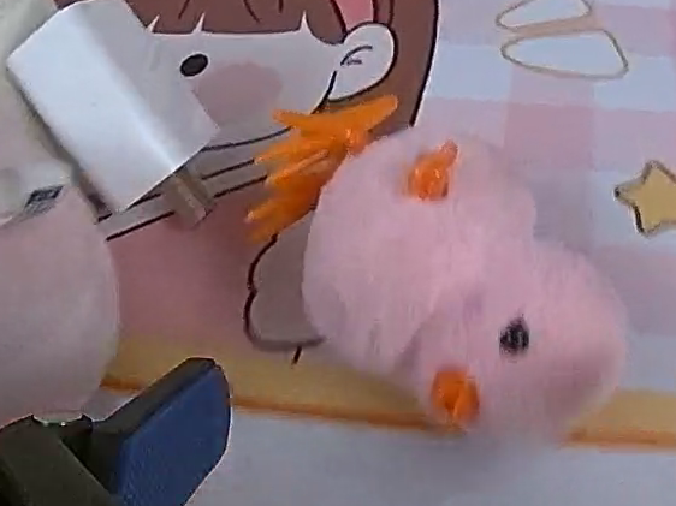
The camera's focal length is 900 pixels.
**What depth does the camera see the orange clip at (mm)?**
208 mm.

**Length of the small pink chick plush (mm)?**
Looks like 72 mm.

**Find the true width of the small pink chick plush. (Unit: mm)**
I'd put it at 47 mm.

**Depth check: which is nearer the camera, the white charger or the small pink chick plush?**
That's the small pink chick plush.

